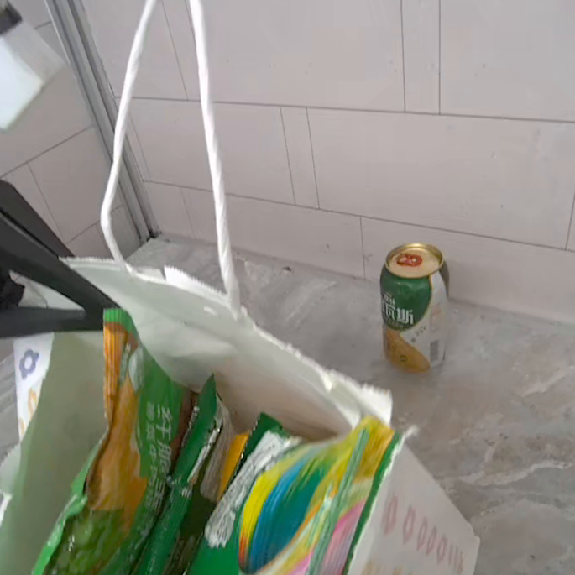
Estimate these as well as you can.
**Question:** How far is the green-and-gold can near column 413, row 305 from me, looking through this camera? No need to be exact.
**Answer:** 534 mm

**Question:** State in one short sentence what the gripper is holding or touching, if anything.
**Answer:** The black gripper at the left appears to be touching the paper bag near its top edge.

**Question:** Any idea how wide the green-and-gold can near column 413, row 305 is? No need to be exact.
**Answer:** 60 mm

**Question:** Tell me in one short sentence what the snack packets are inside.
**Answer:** The snack packets are in a white paper bag with rope handles.

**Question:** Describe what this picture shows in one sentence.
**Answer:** A white paper bag full of colorful snack packets stands in front of a green, white and gold drink can on a grey marbled surface by a tiled wall, with black gripper parts at the left.

